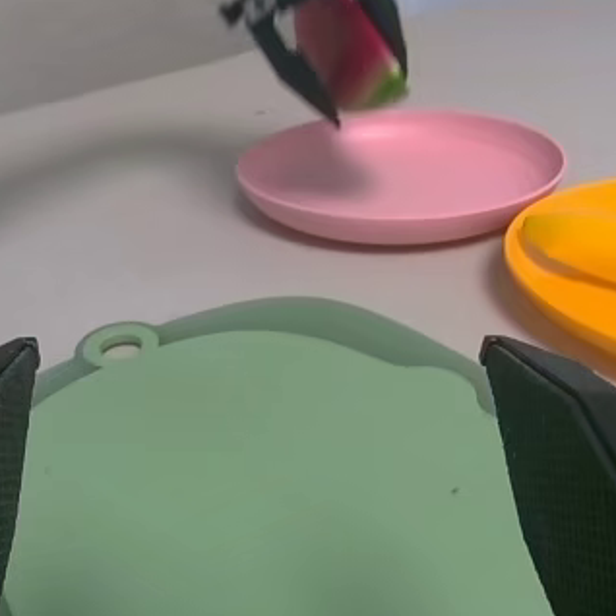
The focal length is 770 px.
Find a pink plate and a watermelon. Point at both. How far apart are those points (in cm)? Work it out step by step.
Pink plate: at (403, 175), depth ≈ 45.5 cm
Watermelon: at (343, 47), depth ≈ 40.2 cm
Offset in the image plane ≈ 7.4 cm
Depth offset = 45.5 − 40.2 = 5.3 cm
Total distance = √(offset in the image plane² + depth offset²) = √(7.4² + 5.3²) = 9.1 cm
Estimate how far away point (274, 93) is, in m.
0.657
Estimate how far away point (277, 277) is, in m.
0.369
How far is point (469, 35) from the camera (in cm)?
75.2
